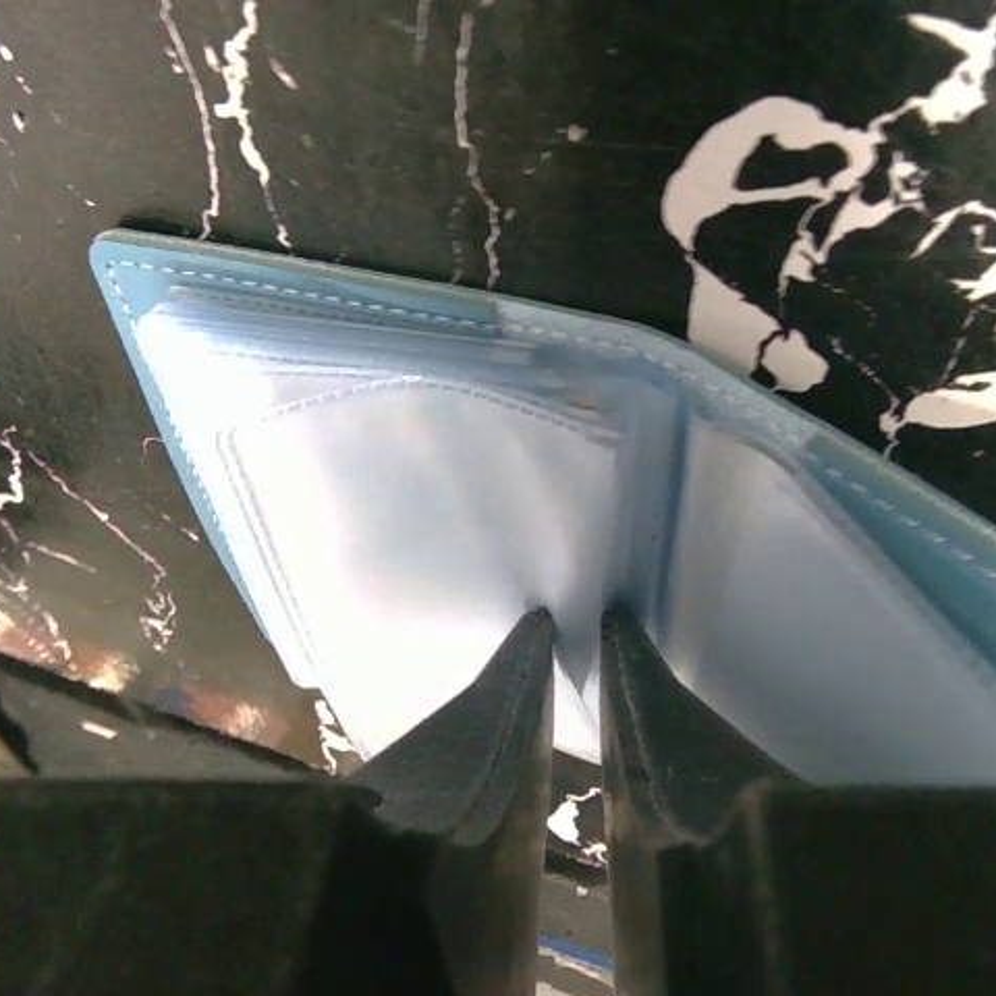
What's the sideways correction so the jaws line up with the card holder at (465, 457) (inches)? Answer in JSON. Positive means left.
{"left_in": 0.6}

